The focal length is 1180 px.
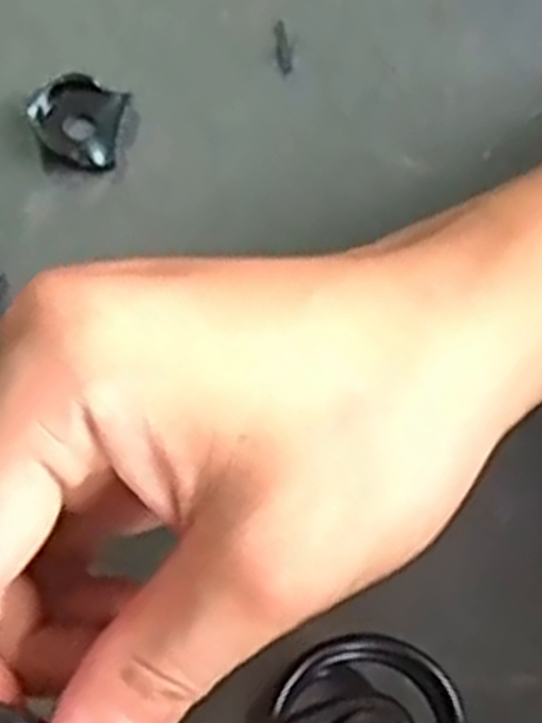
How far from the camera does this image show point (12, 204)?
0.346m

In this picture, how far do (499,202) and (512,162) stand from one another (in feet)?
0.385

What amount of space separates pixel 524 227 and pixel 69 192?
15.7cm

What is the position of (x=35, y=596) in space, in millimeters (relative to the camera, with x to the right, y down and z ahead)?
(-49, 49, 246)

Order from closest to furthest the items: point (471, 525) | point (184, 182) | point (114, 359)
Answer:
1. point (114, 359)
2. point (471, 525)
3. point (184, 182)

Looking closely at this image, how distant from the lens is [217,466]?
0.204 m

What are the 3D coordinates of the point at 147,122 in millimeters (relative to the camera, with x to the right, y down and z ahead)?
(-36, -68, 353)

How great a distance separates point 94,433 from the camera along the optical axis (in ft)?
0.658

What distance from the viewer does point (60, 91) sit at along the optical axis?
349mm

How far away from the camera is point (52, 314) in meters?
0.200

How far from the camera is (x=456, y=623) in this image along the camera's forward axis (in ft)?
0.952

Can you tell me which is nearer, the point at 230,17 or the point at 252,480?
the point at 252,480

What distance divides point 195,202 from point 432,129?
0.237 ft

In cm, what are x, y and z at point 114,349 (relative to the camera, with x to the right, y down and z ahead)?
(-2.6, -0.2, 19.7)

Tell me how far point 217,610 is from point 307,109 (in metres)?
0.191

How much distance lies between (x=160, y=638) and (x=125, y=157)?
0.583ft

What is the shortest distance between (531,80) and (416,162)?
4.3 cm

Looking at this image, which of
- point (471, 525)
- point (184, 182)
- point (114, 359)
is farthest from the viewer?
point (184, 182)

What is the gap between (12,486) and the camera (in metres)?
0.200

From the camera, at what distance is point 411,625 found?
289 millimetres

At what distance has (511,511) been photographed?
29.9 centimetres

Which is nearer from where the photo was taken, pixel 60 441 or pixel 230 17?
pixel 60 441
